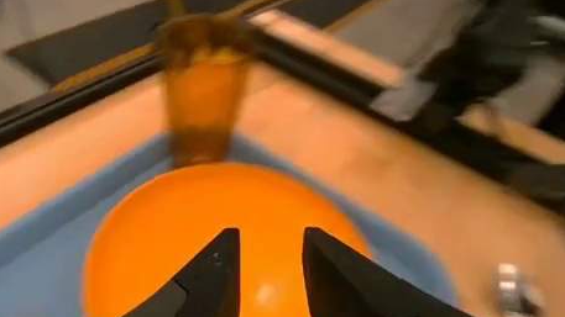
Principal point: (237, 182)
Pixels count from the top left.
Where would the cup be in the camera's coordinate system (x right, y down, z forward)? Give x, y, z in centimeters.

(-3.1, -13.1, 38.0)

